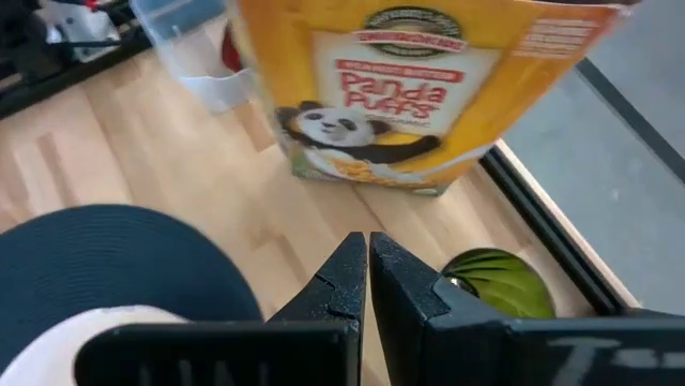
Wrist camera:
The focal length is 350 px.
Say someone nudges the green cup straight toward the middle of the picture. Would it slide left or right? Left.
When adding a border on one side to centre the green cup, which side gets the border, left or right? Right.
